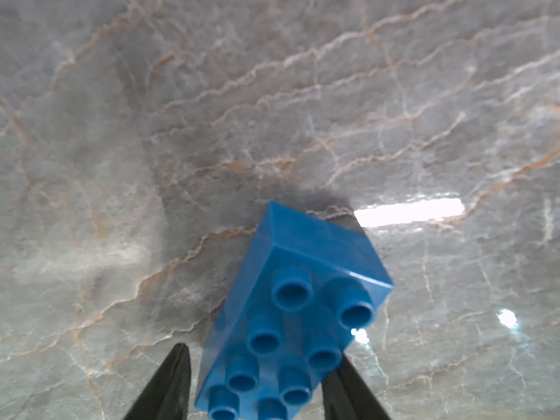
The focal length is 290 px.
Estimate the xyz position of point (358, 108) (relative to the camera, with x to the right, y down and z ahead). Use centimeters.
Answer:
(1.8, -2.2, 6.9)

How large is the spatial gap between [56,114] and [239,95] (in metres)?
0.043

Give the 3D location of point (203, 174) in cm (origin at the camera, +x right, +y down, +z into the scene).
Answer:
(-2.0, -0.9, 7.3)

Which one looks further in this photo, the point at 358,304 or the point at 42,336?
the point at 42,336

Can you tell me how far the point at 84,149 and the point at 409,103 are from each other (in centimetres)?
7.9

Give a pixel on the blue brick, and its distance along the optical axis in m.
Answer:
[307,282], 0.063 m

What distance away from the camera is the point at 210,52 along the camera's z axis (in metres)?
0.060

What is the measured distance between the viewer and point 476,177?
0.081 meters

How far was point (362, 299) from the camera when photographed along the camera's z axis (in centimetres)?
6.6

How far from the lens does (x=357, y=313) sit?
71 millimetres

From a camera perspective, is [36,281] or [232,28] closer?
[232,28]

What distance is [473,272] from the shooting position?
0.097 metres

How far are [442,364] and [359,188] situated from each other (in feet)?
0.267

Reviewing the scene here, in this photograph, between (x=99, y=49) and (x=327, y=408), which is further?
(x=327, y=408)

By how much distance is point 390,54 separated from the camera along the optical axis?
0.211ft

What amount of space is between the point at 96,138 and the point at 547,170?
11.4 centimetres

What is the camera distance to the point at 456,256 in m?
0.093

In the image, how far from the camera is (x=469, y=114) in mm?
73
